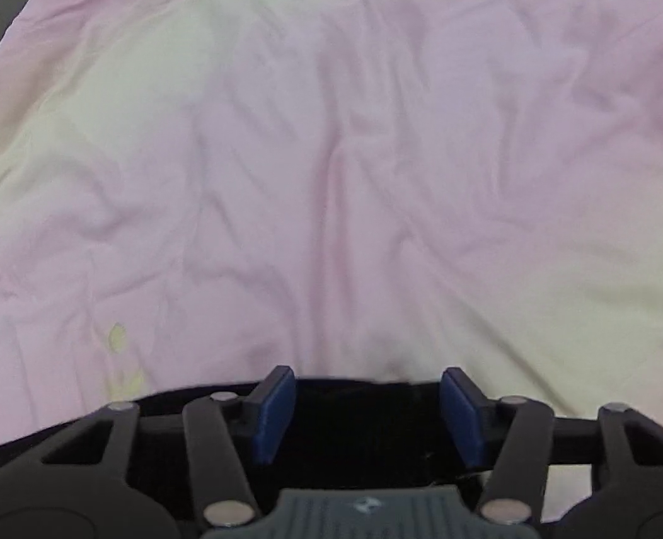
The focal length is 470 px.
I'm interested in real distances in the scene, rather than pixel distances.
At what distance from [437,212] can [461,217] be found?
0.047ft

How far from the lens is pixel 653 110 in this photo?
237 millimetres

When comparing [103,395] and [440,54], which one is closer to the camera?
[103,395]

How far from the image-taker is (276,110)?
0.301 metres

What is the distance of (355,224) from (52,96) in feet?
1.383

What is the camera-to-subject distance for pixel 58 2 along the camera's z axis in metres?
0.456

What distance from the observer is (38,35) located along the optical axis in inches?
17.56

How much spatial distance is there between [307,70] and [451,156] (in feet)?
0.395

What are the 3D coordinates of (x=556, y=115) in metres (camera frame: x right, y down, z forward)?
(0.144, -0.101, 0.268)

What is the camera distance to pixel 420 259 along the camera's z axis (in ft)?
0.814

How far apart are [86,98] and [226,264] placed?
0.319 metres

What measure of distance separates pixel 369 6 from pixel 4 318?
1.322 feet

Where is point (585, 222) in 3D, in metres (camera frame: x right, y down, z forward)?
(0.142, -0.027, 0.235)

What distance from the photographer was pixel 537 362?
0.205m

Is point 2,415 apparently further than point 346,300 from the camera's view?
Yes

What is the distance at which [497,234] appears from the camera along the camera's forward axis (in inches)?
9.79

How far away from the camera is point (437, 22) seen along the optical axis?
333 mm

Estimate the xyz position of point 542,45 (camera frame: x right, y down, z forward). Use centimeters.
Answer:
(15.1, -16.5, 29.0)

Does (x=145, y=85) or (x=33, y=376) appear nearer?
(x=33, y=376)

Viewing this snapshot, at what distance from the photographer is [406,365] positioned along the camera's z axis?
0.220 metres

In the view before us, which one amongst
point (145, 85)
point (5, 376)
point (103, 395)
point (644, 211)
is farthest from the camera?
point (145, 85)

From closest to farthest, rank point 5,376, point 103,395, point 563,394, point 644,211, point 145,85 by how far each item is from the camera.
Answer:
point 563,394 → point 644,211 → point 103,395 → point 5,376 → point 145,85

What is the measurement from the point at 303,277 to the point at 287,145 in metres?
0.095
